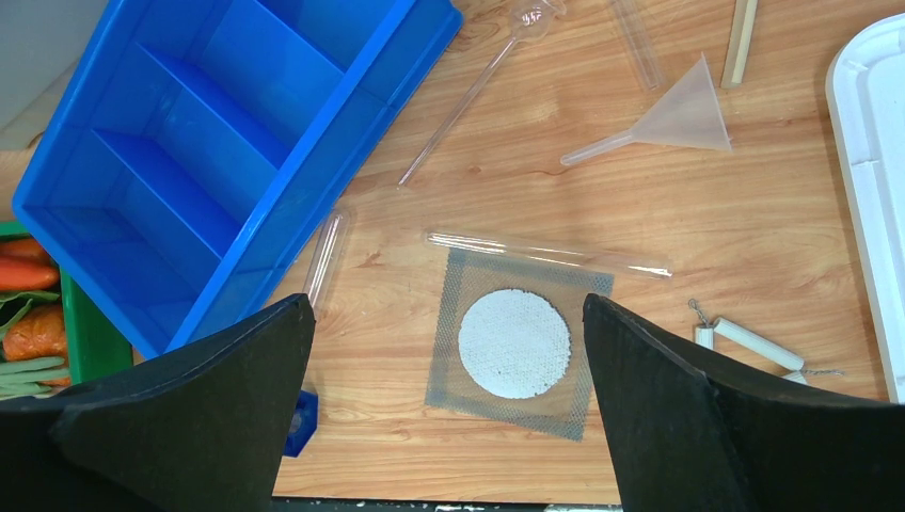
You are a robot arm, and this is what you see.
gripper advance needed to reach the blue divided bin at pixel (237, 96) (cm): 27.3
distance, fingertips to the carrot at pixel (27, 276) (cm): 43.6
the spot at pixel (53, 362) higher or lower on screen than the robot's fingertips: lower
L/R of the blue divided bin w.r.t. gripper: left
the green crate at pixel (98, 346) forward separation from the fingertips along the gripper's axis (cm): 11.6
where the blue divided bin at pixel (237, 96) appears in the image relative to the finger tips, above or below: above
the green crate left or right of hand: left
